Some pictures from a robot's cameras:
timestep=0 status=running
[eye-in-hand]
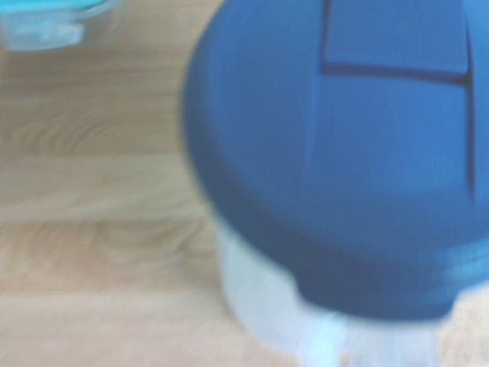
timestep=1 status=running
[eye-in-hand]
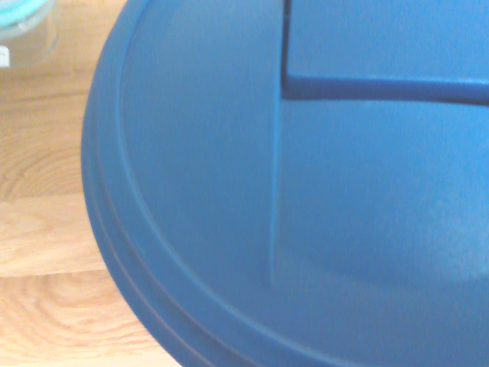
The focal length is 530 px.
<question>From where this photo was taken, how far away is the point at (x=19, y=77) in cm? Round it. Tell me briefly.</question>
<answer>It's roughly 40 centimetres from the lens.</answer>
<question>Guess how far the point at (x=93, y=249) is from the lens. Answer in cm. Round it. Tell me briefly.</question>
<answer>35 centimetres from the camera.</answer>
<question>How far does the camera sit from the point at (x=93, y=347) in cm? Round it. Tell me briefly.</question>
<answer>About 32 centimetres.</answer>
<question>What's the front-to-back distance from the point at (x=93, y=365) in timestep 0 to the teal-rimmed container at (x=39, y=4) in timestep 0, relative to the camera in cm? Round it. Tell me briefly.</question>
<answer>It's 6 centimetres farther away.</answer>
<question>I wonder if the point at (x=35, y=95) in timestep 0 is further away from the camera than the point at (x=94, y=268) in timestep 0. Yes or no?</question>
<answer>yes</answer>
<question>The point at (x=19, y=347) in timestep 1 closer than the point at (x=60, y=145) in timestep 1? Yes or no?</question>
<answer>yes</answer>
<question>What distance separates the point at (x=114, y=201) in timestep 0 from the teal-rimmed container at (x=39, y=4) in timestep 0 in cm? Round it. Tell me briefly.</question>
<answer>Best guess: 16 centimetres.</answer>
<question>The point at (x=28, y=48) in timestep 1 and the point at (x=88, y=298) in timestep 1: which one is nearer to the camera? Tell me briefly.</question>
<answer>The point at (x=88, y=298) in timestep 1 sits closer.</answer>
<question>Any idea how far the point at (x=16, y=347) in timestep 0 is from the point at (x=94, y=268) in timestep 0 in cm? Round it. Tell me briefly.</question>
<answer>I get 7 centimetres.</answer>
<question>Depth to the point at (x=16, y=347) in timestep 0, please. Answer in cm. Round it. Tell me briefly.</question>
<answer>Somewhere near 36 centimetres.</answer>
